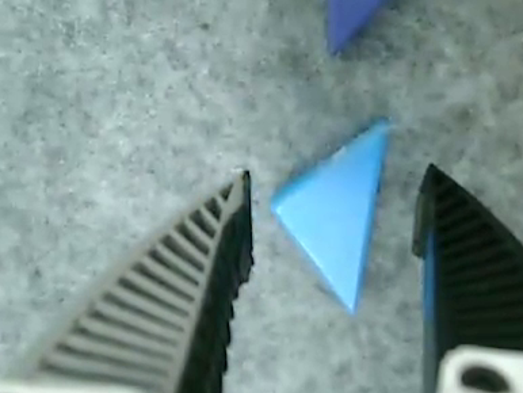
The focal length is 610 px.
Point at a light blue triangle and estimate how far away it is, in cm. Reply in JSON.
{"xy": [323, 208], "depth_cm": 14.4}
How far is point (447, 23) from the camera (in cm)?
14.4
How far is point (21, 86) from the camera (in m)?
0.147
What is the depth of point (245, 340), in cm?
16.0
